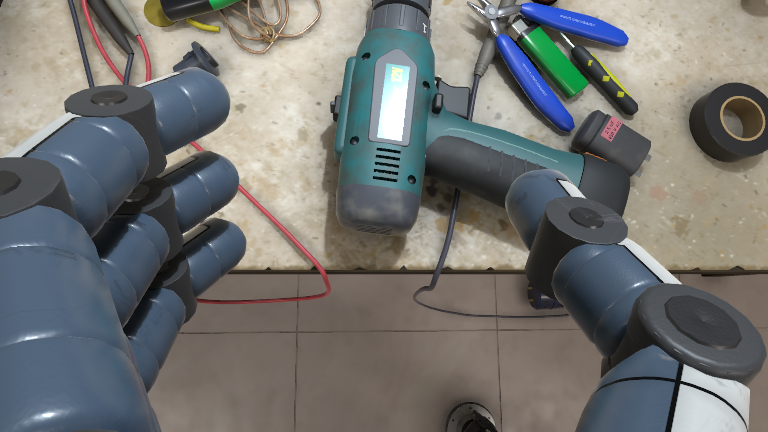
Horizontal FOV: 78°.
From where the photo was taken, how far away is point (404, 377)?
0.927m

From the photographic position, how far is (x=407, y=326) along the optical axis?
0.945 metres

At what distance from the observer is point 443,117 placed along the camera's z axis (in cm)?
30.9

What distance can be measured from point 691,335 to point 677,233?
31.3cm

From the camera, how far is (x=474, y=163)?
30.2 centimetres

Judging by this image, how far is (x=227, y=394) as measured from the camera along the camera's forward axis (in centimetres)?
89.7

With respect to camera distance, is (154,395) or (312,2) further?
(154,395)

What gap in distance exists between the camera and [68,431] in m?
0.042

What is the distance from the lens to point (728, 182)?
0.361 metres

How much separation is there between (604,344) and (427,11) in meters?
0.286

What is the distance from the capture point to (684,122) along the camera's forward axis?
0.367 m

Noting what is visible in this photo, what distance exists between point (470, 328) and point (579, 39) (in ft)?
2.254

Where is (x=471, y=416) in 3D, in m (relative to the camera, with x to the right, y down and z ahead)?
(0.165, 0.378, 0.893)

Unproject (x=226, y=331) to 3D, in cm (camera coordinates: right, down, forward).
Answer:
(-30.5, 22.4, 91.7)

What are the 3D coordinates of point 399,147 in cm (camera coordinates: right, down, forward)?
(0.9, -4.2, 29.0)

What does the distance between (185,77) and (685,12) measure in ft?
1.384

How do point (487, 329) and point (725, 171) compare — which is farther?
point (487, 329)

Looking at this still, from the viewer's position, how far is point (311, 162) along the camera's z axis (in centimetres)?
33.9

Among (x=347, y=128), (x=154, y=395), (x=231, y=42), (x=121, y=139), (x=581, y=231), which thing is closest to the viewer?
(x=121, y=139)

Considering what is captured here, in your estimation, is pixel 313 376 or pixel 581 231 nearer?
pixel 581 231

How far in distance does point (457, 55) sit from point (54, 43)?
0.293 metres

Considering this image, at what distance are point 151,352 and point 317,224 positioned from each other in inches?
8.86

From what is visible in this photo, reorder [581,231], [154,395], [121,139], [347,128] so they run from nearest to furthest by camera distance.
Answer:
1. [121,139]
2. [581,231]
3. [347,128]
4. [154,395]
